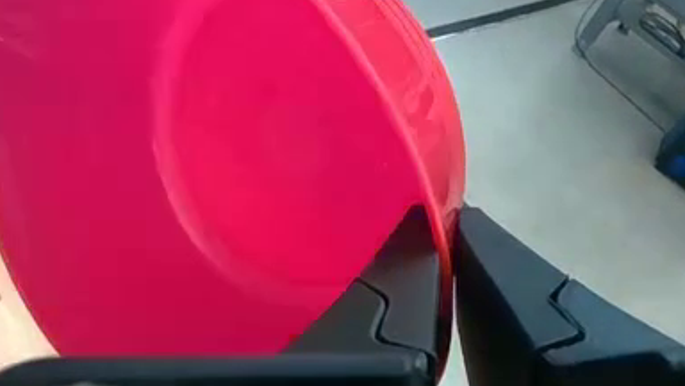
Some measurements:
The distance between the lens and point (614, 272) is 1.96 metres.
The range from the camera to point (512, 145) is 2.23 metres.
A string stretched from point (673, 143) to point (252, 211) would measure 2.58 metres.
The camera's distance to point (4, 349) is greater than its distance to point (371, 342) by 0.43 metres.
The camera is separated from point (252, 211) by 0.17 metres.
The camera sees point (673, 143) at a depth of 2.31 metres.
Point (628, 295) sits 1.91 metres from the camera.
